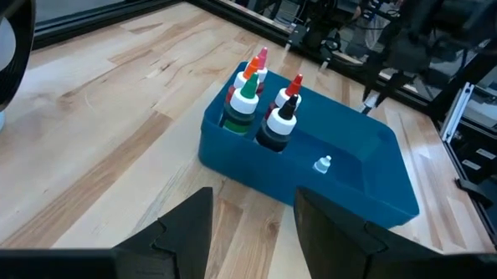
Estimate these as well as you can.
Give the lateral move that would center the gripper on the blue tray near x=363, y=179.
=> 0.190 m right
Forward gap along the gripper's pointing direction between gripper tips and the blue tray near x=363, y=179?
=> 0.277 m
